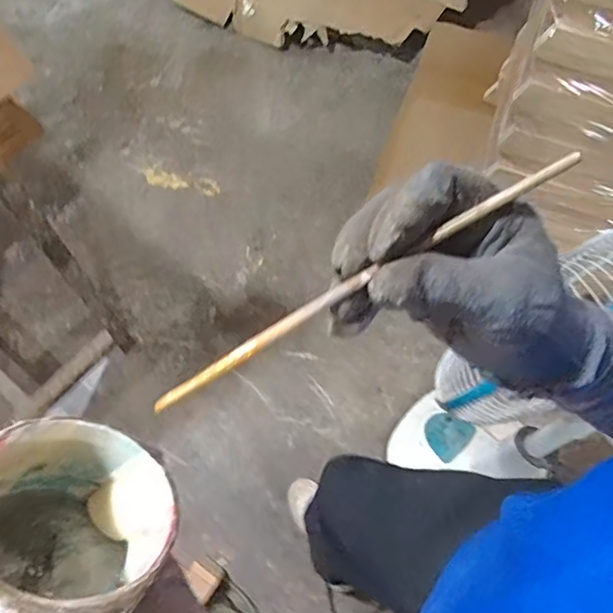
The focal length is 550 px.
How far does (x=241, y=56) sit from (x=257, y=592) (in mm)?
1566

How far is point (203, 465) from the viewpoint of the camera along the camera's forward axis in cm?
127.6

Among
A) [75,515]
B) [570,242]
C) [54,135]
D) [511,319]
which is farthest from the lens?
[54,135]

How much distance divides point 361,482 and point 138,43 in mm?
1703

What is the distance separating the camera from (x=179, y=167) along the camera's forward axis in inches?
64.81

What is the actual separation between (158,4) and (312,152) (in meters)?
0.78

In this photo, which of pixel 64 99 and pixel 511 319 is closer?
pixel 511 319

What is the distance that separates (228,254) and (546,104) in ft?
2.98

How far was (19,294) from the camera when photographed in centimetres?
143.3

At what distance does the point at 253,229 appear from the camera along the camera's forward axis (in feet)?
5.14

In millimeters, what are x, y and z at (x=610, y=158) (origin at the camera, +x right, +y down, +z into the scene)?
(587, -285, 1055)

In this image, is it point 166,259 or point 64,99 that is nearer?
point 166,259

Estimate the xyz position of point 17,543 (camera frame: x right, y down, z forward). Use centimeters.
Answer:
(-12.3, 10.1, 23.2)

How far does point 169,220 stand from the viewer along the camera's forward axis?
1.57m

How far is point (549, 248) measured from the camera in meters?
0.23

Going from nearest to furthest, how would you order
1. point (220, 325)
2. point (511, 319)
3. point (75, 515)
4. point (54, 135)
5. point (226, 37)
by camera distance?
point (511, 319)
point (75, 515)
point (220, 325)
point (54, 135)
point (226, 37)

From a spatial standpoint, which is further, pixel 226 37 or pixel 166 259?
pixel 226 37

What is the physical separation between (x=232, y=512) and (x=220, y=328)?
460 mm

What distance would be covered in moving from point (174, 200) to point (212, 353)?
479 millimetres

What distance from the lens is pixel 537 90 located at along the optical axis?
0.98 metres

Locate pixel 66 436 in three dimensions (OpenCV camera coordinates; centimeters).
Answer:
(-10.4, 5.6, 23.6)

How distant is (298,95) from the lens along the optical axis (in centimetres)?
175.2

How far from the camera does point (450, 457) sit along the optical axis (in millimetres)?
1221
